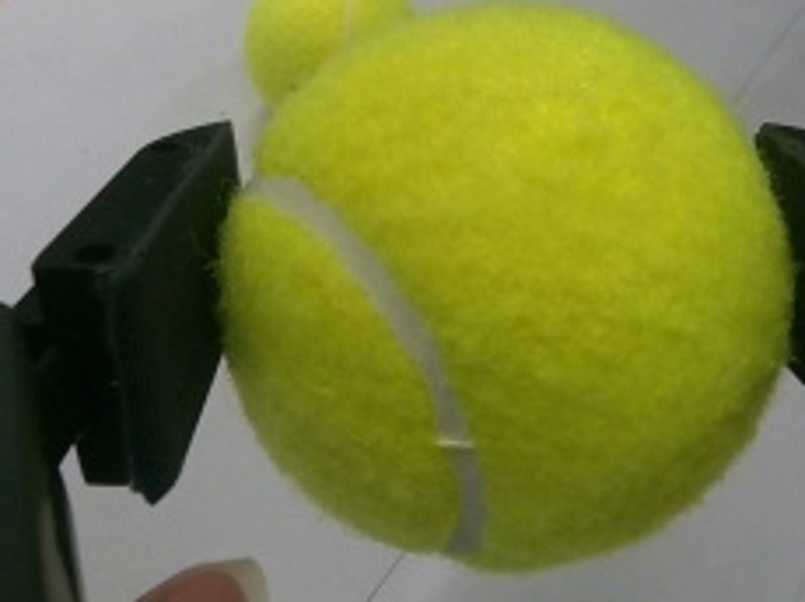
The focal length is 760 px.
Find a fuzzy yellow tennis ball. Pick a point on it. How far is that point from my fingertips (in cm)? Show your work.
Where the fingertips would meet: pixel (477, 208), depth: about 10.8 cm
Fuzzy yellow tennis ball: pixel (509, 285), depth: about 7.6 cm
Ahead = object depth - fingertip depth = 7.6 - 10.8 = -3.2 cm
Right of the fingertips: about 0.2 cm
Down from the fingertips: about 0.9 cm
Distance = sqrt(ahead^2 + right^2 + down^2) = sqrt((-3.2)^2 + 0.2^2 + 0.9^2) = 3.3 cm
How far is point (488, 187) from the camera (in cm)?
7.7
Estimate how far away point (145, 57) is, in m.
0.33
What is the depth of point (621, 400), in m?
0.08
